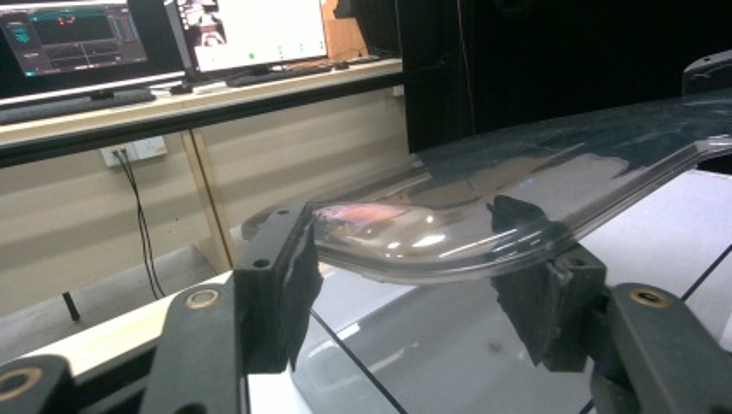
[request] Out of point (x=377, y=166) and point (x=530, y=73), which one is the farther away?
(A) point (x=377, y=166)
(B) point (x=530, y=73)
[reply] (A)
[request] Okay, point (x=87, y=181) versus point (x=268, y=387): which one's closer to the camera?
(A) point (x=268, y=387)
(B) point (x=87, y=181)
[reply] (A)
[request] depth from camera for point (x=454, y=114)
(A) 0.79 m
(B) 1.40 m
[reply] (B)
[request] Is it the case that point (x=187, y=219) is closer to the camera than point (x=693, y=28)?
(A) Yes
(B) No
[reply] (B)
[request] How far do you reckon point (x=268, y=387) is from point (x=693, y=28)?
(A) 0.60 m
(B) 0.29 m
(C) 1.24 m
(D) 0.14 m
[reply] (C)
